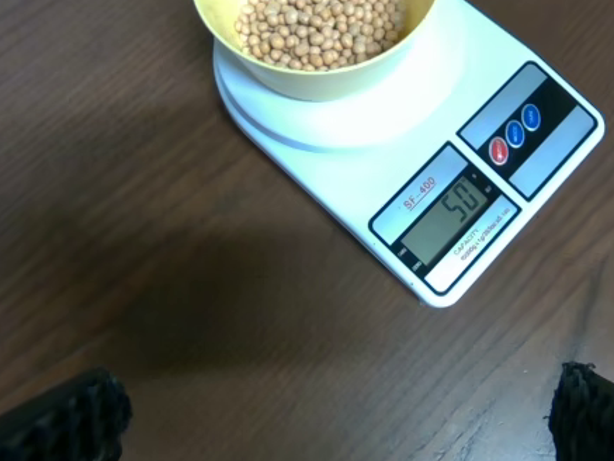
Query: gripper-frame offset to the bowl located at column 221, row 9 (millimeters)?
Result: left 59 millimeters, up 74 millimeters, forward 175 millimeters
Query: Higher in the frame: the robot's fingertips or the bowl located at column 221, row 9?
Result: the bowl located at column 221, row 9
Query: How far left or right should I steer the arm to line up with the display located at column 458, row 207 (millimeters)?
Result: right 63 millimeters
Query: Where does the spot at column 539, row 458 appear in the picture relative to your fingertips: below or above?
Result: below
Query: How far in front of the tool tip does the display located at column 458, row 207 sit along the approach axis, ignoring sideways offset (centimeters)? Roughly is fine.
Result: approximately 16 centimeters
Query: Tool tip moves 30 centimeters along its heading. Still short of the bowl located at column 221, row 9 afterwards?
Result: no
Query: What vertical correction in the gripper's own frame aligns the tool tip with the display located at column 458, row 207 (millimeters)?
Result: down 23 millimeters
